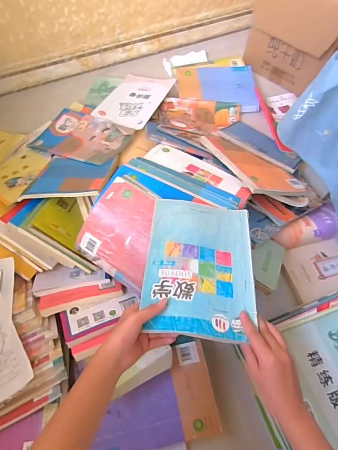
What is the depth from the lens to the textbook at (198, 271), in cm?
53.6
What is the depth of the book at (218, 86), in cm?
105.1
